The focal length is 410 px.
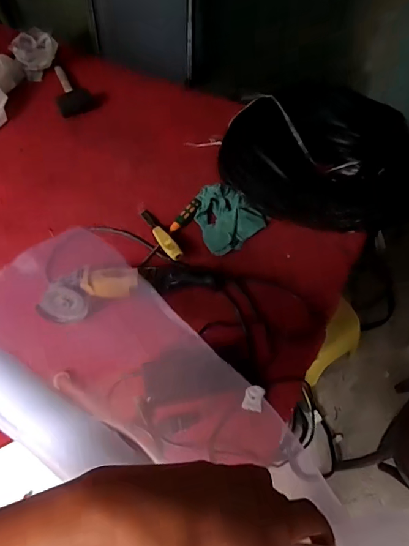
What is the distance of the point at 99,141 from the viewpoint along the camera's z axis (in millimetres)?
1137

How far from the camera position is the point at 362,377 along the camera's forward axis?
1.51 metres

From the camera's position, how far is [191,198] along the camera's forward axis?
99.1cm

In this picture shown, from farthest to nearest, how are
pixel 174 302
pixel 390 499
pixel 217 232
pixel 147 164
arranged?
1. pixel 390 499
2. pixel 147 164
3. pixel 217 232
4. pixel 174 302

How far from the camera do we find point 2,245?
3.161 feet

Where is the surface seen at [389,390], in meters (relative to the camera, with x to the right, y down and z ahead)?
(0.675, 0.428, 1.481)

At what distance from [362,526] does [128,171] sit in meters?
1.33

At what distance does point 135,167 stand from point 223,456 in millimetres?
732

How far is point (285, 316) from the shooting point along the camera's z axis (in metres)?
0.83

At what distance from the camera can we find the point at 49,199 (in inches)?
40.64

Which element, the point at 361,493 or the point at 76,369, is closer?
the point at 76,369

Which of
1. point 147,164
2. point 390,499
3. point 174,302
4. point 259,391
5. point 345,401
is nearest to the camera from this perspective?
point 259,391

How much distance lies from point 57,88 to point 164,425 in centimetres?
106.6

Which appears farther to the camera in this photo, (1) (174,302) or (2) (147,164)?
(2) (147,164)

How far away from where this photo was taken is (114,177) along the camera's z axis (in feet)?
3.46

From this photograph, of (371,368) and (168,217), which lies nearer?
(168,217)

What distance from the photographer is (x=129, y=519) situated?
0.767 feet

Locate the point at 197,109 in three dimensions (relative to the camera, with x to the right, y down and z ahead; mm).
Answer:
(-22, -513, 1274)

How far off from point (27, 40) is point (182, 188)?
2.467 ft

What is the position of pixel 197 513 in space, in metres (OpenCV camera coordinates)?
(-0.004, 0.148, 0.250)

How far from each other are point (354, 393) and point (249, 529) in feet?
4.54

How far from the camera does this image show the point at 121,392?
74.0 cm

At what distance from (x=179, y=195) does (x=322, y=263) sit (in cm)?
38.3
